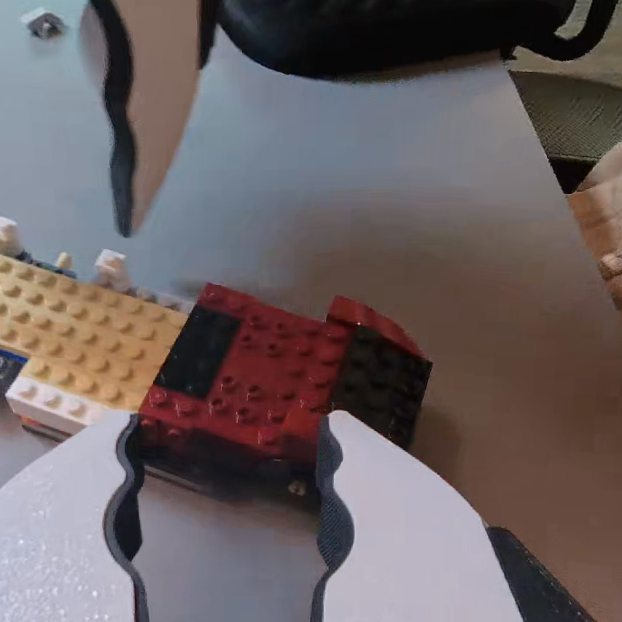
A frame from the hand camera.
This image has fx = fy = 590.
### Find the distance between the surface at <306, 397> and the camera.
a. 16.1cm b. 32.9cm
a.

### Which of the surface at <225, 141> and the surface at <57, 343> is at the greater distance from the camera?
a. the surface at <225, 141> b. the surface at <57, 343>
a.

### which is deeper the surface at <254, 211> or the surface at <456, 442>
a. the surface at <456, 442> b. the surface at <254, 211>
b.

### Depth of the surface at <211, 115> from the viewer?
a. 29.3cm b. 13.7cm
a.

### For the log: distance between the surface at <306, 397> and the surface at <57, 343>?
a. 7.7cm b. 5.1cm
a.

